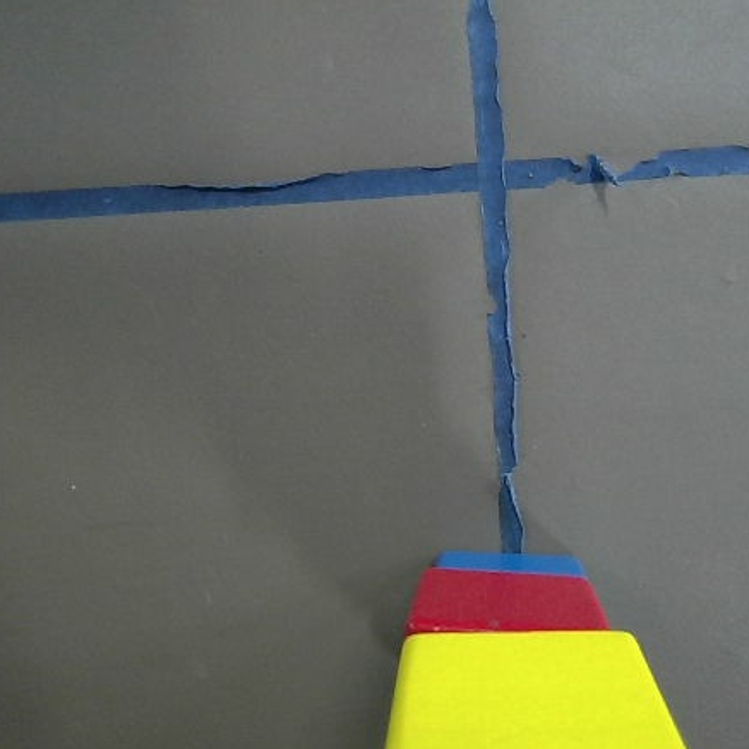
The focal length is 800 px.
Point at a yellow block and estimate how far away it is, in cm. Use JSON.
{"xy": [559, 712], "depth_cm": 15.6}
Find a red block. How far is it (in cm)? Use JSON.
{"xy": [456, 600], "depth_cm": 22.4}
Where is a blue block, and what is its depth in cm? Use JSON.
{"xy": [479, 563], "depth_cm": 27.1}
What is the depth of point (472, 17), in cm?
27.6
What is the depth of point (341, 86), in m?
0.277
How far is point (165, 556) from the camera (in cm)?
28.5
